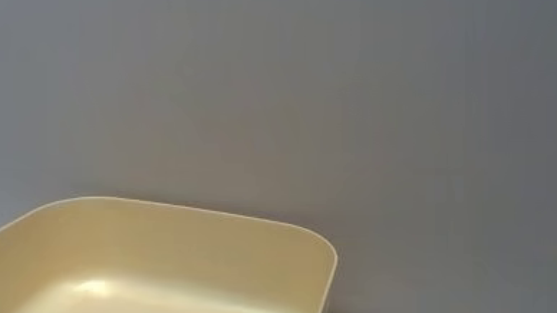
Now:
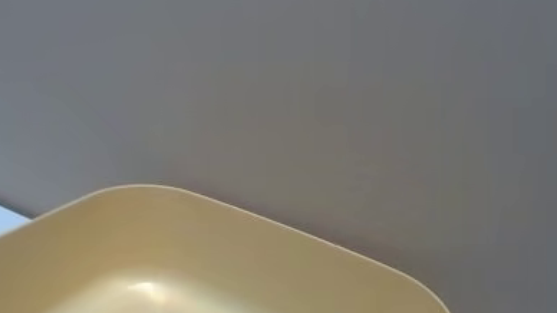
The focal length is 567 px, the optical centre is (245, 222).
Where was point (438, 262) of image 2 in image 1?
[314, 214]
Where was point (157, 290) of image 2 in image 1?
[101, 287]
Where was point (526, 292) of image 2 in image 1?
[381, 223]
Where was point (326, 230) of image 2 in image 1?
[226, 208]
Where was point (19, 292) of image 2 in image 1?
out of view
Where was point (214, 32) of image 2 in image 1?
[110, 67]
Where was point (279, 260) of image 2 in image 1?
[193, 237]
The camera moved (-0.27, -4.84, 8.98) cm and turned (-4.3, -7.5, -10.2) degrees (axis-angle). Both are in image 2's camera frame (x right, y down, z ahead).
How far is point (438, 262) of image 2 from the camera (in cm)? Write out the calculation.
In image 1: (314, 214)
Lens distortion: small
With the camera's turn undone = (314, 214) rotated by (4.3, 7.5, 10.2) degrees = (395, 190)
Shift in y = 190 - 262 = -72 px
Pixels from centre = 190 - 222 = -32 px
Depth = (focal length * move down - pixels from centre * move ahead) / shift = (567 * (-4.84) - (-32) * 8.98) / (-72) = (-2744.28 - (-287.36)) / (-72) = -2456.92 / (-72) = 34.1 cm
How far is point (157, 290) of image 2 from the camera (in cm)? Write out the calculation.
In image 1: (101, 287)
Lens distortion: small
With the camera's turn undone = (101, 287) rotated by (4.3, 7.5, 10.2) degrees = (173, 224)
Shift in y = 224 - 290 = -66 px
Pixels from centre = 224 - 222 = 2 px
Depth = (focal length * move down - pixels from centre * move ahead) / shift = (567 * (-4.84) - 2 * 8.98) / (-66) = (-2744.28 - 17.96) / (-66) = -2762.24 / (-66) = 41.9 cm
